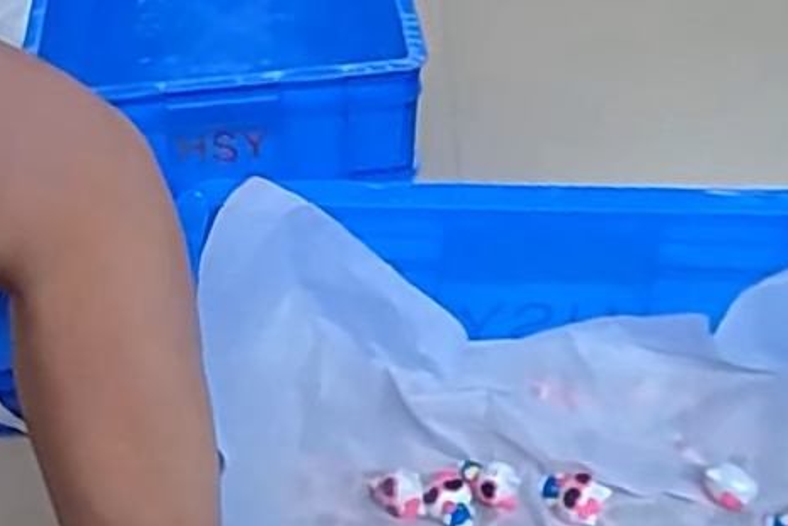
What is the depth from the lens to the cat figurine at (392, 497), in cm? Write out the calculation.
Edges: (369, 492), (424, 492)
Real size across the view ≈ 2.9 cm
Apparent size = 424 − 369 = 55 px
Focal length ≈ 970 px
Distance = focal length × real size ÷ apparent size = 970 × 2.9 ÷ 55 = 51.1 cm
